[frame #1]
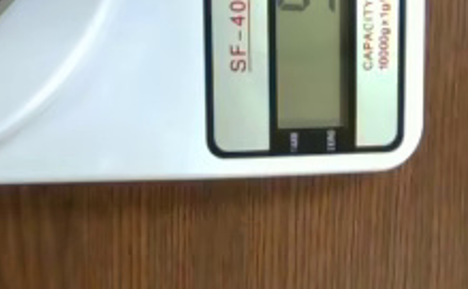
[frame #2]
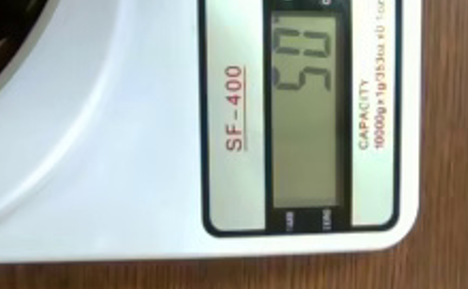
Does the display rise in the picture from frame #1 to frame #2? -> no
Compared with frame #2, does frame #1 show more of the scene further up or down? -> down
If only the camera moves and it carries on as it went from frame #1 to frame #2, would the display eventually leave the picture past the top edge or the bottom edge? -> the bottom edge
